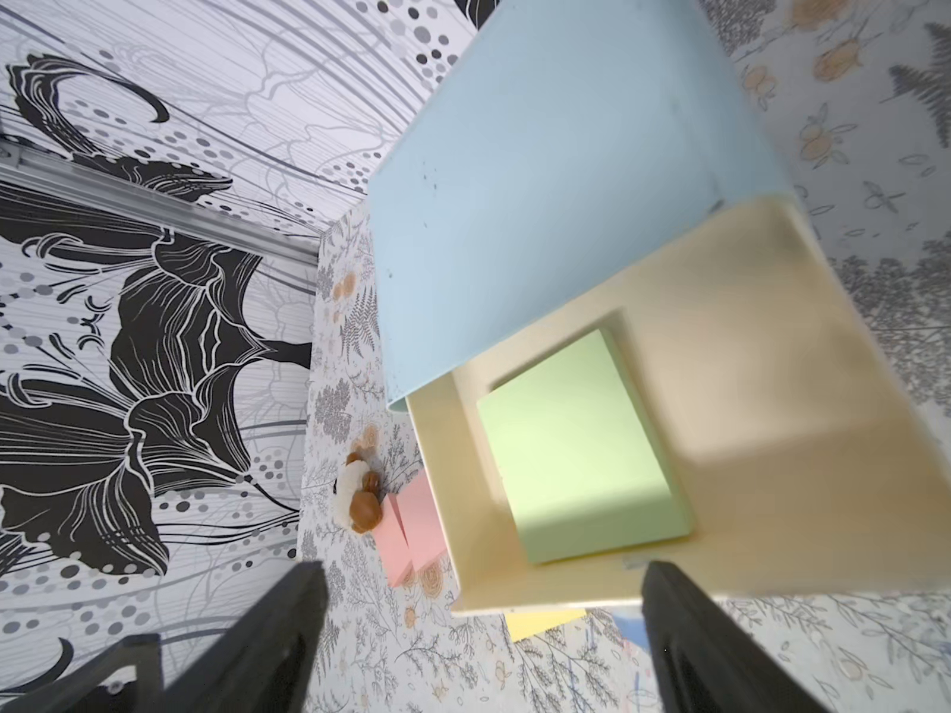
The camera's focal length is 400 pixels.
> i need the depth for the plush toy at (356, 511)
0.462m
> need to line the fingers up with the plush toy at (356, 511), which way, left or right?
left
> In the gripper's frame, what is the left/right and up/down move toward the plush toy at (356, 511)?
left by 0.150m / down by 0.268m
